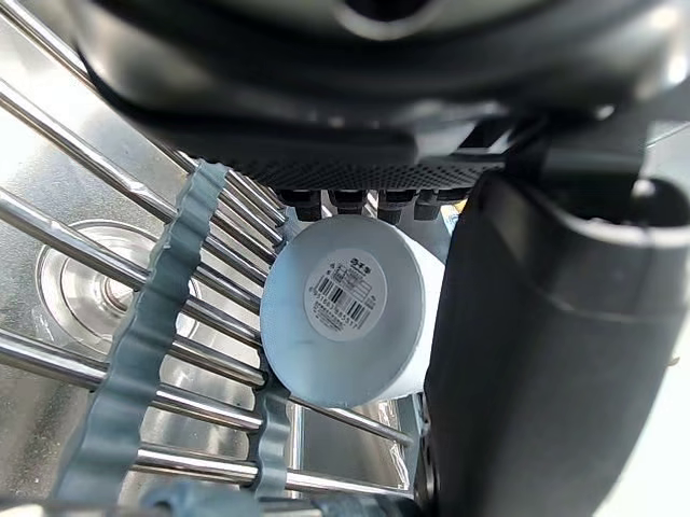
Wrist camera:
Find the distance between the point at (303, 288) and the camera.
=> 11.6cm
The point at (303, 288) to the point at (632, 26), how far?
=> 10.1cm
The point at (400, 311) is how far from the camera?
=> 9.7cm
